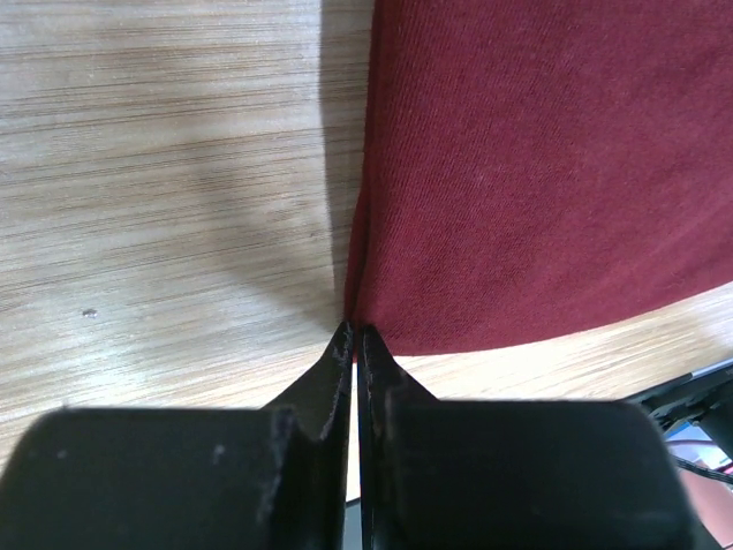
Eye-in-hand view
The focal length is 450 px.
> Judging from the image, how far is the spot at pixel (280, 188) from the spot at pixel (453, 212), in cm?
4.5 centimeters.
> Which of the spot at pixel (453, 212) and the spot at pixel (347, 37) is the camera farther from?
The spot at pixel (453, 212).
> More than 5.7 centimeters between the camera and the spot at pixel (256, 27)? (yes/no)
Yes.
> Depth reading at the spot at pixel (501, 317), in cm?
16.2 centimeters.
